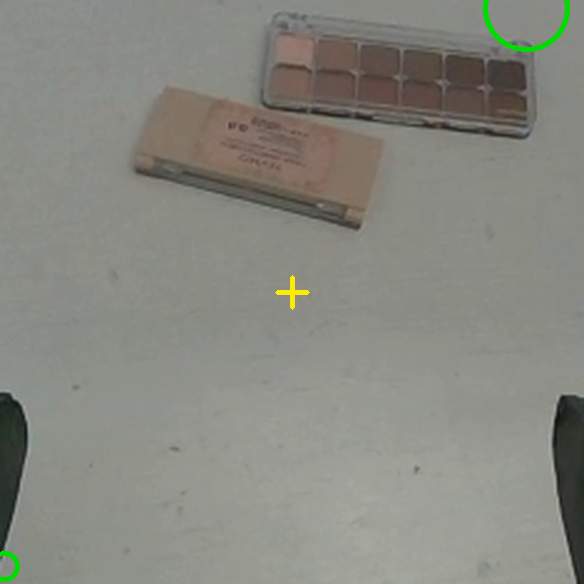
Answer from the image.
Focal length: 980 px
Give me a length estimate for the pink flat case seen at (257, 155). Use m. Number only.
0.108

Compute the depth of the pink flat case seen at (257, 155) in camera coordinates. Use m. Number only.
0.438

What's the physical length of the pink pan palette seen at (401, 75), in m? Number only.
0.132

